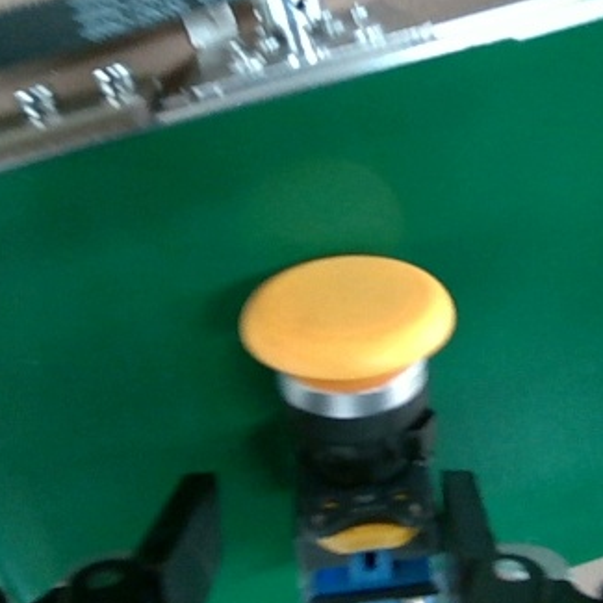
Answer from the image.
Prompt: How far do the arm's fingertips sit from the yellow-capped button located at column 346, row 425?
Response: Something like 1.5 inches.

